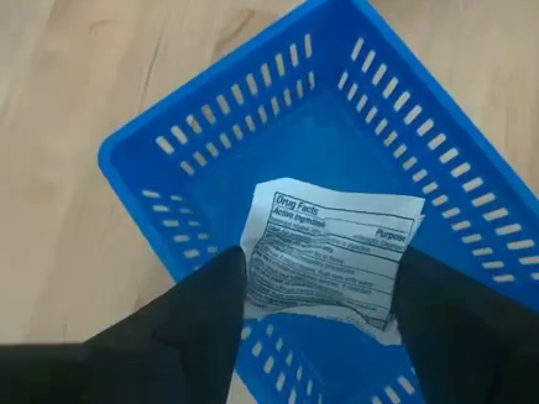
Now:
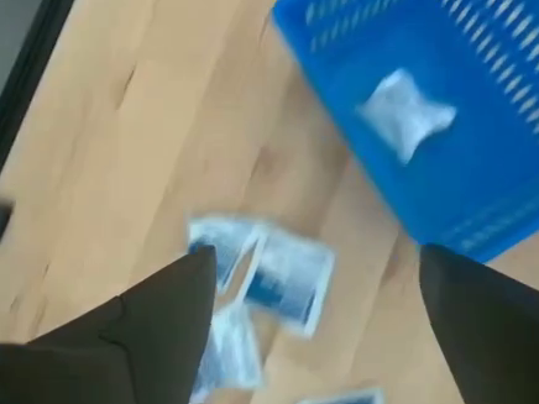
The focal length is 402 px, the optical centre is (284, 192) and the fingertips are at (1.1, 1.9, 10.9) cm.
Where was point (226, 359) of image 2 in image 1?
out of view
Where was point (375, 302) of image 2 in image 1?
out of view
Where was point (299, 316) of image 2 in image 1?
out of view
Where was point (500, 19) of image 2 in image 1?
[410, 128]
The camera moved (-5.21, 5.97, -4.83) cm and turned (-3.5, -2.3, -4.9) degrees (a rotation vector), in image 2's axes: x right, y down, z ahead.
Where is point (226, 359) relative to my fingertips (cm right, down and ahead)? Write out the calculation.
Match in image 1: out of view, so can't triangulate
Depth by eye: about 22.8 cm
Right of the camera = (x - centre x) * depth / focal length = (226 - 284) * 22.8 / 402 = -3.3 cm
Down from the camera = (y - centre y) * depth / focal length = (359 - 192) * 22.8 / 402 = 9.5 cm
From the fingertips = (right, down, depth) - fingertips = (-3.3, 9.5, 22.8) - (1.1, 1.9, 10.9) = (-4.4, 7.6, 11.9) cm
Is that point where the fingertips would close? no
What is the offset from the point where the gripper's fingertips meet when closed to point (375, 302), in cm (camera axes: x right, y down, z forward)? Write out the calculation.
Match in image 1: out of view, so can't triangulate
Depth by eye: about 22.9 cm
Right of the camera = (x - centre x) * depth / focal length = (375 - 284) * 22.9 / 402 = 5.2 cm
Down from the camera = (y - centre y) * depth / focal length = (302 - 192) * 22.9 / 402 = 6.3 cm
From the fingertips = (right, down, depth) - fingertips = (5.2, 6.3, 22.9) - (1.1, 1.9, 10.9) = (4.1, 4.4, 12.0) cm
Is that point where the fingertips would close? no
